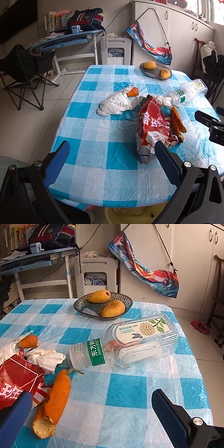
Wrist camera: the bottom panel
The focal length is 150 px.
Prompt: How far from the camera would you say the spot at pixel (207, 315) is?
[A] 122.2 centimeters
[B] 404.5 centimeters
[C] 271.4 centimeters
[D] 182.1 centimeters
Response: A

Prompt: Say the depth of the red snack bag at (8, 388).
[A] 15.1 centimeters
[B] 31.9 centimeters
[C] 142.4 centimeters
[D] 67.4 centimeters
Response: A

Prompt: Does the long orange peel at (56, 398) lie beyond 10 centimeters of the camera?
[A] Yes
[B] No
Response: A

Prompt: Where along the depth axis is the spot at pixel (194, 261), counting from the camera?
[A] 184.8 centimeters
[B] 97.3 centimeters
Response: B

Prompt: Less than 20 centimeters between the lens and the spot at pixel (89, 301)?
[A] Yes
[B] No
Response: B

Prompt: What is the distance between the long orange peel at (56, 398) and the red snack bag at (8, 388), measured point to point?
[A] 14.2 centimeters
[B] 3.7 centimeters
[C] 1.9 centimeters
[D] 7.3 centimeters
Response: D

